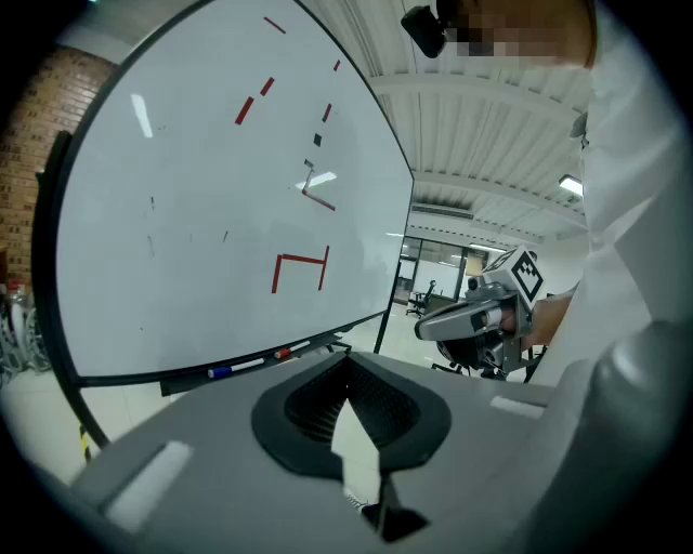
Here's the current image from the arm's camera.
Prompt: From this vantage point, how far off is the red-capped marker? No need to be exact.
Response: approx. 0.35 m

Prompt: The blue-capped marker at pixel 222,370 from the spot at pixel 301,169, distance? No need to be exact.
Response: approx. 0.42 m

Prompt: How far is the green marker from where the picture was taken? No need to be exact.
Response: I can't tell, because I don't see any green marker.

